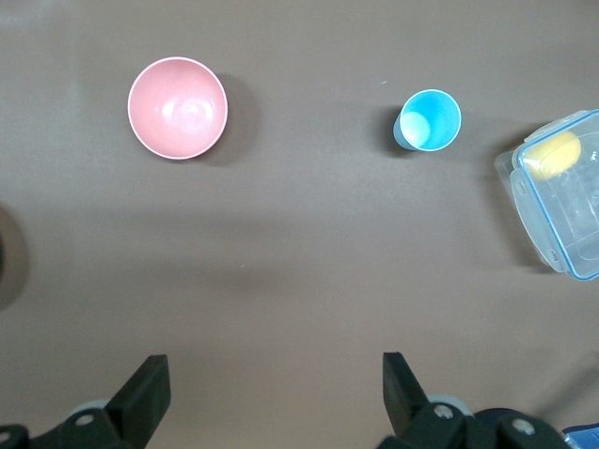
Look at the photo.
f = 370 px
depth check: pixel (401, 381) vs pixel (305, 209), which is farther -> pixel (305, 209)
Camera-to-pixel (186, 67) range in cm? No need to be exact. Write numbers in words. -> fifty-one centimetres
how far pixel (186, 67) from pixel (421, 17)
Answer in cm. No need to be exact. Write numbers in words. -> thirty-five centimetres
